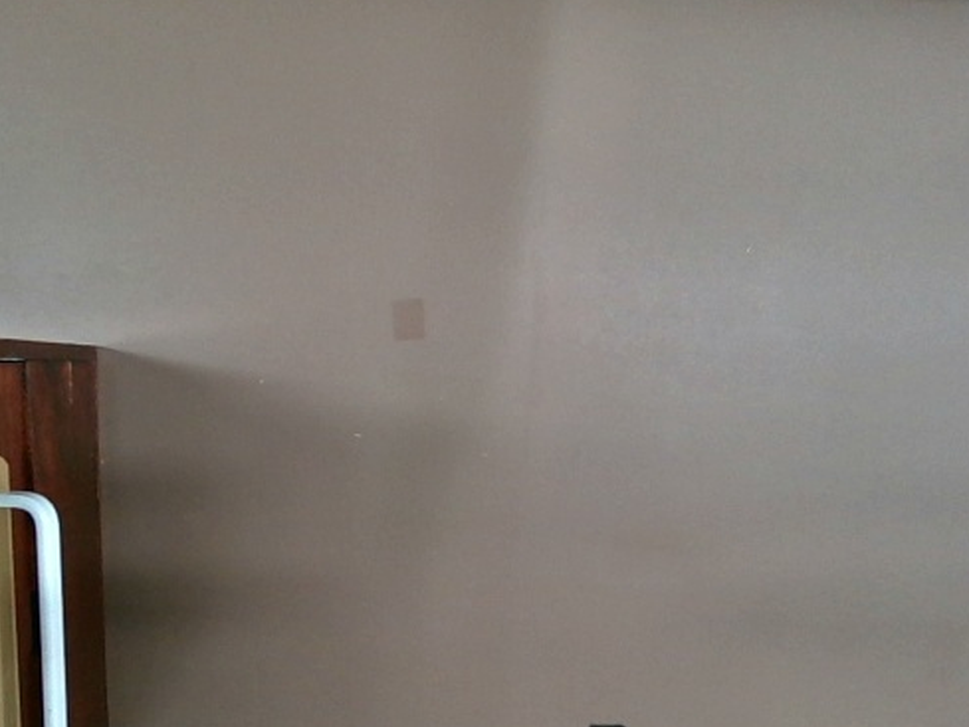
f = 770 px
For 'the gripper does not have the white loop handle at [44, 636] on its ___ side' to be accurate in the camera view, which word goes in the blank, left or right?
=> right
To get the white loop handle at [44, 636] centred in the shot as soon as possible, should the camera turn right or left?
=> left
